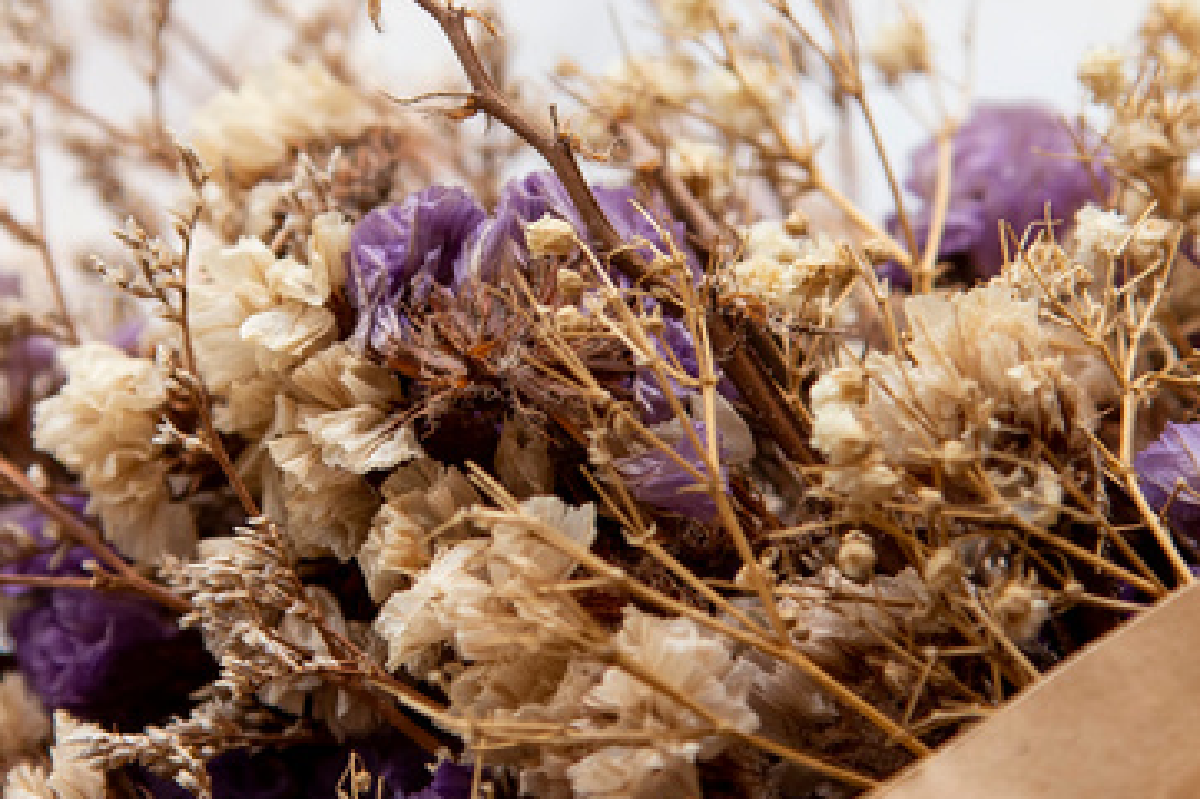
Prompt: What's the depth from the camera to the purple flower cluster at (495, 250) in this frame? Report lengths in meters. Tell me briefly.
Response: Around 0.217m.

